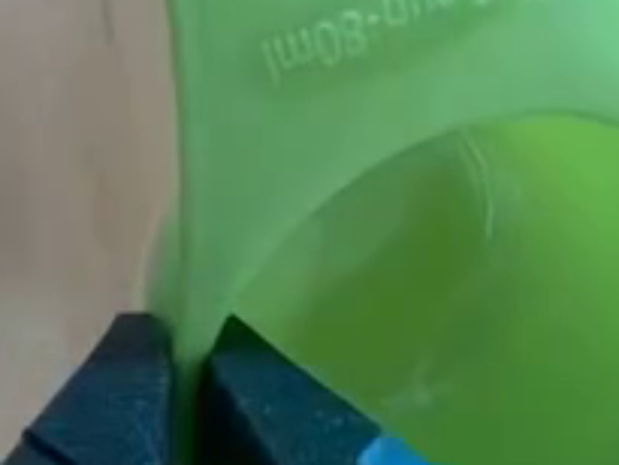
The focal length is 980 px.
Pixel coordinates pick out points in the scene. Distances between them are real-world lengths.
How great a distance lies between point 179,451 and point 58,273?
0.091m

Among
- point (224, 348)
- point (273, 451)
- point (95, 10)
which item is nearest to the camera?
point (273, 451)

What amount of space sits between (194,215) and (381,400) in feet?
0.145

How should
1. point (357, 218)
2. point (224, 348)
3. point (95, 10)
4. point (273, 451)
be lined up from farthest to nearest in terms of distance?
point (95, 10), point (357, 218), point (224, 348), point (273, 451)

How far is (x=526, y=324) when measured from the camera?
127mm

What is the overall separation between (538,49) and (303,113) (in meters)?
0.023

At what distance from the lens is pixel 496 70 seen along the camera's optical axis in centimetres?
9.7

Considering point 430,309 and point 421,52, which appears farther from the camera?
point 430,309

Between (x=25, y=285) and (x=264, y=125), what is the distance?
0.317 feet

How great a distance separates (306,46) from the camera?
0.091 m

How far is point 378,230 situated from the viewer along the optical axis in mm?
125

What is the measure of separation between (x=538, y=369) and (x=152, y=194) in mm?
77

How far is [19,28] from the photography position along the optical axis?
6.47 inches

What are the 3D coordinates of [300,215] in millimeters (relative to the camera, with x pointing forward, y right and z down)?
(95, -1, -2)

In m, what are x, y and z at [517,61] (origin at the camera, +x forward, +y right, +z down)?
(0.097, 0.019, -0.016)

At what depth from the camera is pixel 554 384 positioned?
0.126 m

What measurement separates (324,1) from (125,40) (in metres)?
0.087

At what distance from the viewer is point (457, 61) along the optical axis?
9.5 centimetres

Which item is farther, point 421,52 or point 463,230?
point 463,230

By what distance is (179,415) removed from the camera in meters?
0.089

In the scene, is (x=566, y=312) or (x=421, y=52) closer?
(x=421, y=52)

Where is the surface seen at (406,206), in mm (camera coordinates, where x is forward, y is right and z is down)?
(125, 11, -3)

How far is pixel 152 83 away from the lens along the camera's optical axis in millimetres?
172
